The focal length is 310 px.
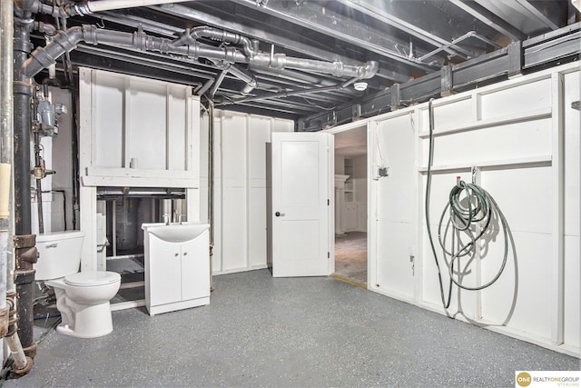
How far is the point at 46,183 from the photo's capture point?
3.24 m

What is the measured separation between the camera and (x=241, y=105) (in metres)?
4.64

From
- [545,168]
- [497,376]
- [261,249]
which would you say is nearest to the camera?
[497,376]

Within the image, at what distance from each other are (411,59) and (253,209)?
2868 mm

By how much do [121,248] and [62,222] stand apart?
146cm

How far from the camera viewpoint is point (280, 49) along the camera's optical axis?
3016 mm

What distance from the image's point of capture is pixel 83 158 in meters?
2.91

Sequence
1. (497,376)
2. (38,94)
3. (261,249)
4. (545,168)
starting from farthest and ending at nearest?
(261,249) > (38,94) > (545,168) > (497,376)

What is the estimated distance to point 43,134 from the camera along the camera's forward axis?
2.87 m

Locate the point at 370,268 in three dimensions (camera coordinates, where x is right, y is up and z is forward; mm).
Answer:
(958, -888, 3686)

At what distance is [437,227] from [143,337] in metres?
2.81

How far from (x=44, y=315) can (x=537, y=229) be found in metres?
4.37

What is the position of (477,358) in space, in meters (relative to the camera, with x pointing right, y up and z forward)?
(1.31, -1.15, 2.17)

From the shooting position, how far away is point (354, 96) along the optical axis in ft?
13.6

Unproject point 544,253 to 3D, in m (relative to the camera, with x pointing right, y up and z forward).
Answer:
(1.94, -0.45, 2.36)

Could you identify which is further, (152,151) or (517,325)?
(152,151)

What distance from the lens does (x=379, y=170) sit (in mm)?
3576

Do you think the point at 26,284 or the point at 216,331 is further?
the point at 216,331

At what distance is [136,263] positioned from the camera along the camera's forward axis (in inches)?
175

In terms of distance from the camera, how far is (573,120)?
2.21m

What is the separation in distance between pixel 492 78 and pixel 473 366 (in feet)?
7.89

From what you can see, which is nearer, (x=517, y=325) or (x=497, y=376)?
(x=497, y=376)

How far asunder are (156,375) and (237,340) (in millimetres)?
634
